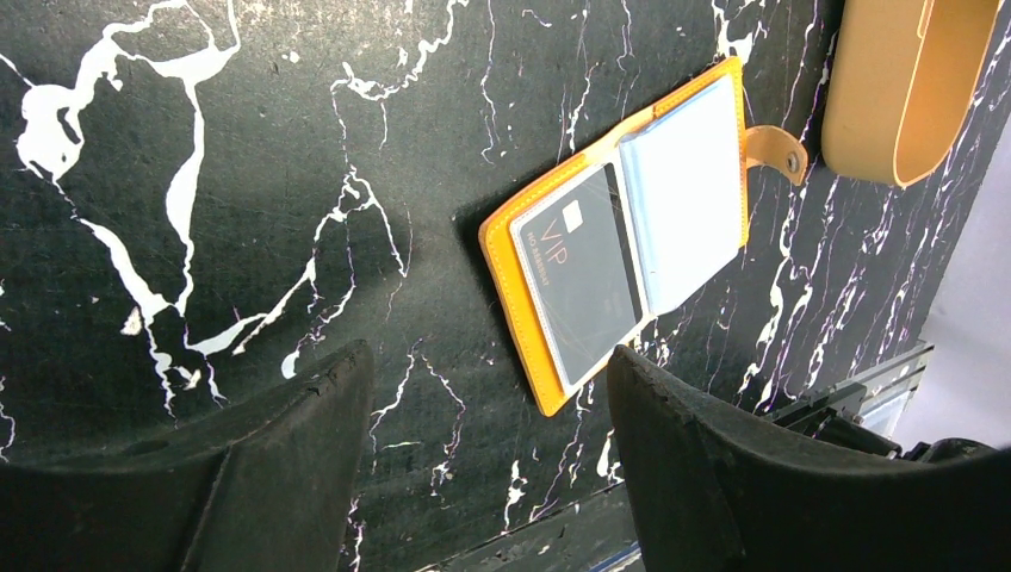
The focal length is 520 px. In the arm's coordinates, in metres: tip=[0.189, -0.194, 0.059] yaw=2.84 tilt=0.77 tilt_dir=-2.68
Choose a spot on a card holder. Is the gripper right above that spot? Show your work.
Card holder: pixel (595, 267)
Going straight down, the gripper lands at: (414, 301)
Error right in the picture ≈ 0.079 m
Error up in the picture ≈ 0.001 m
Picture right, in the arm's axes = (cos(yaw), sin(yaw)) = (cos(2.84), sin(2.84)) = (-0.955, 0.297)
Picture up, in the arm's axes = (-sin(yaw), cos(yaw)) = (-0.297, -0.955)
Move = error right × picture right + error up × picture up = 0.079 × (-0.955, 0.297) + 0.001 × (-0.297, -0.955) = (-0.076, 0.023) m
Target = tip + move = (0.189, -0.194) + (-0.076, 0.023) = (0.113, -0.171) m
Distance to move = √((-0.076)² + 0.023²) = 0.079 m
Lined up (within 0.02 m)? 0.079 ≥ 0.02, so no
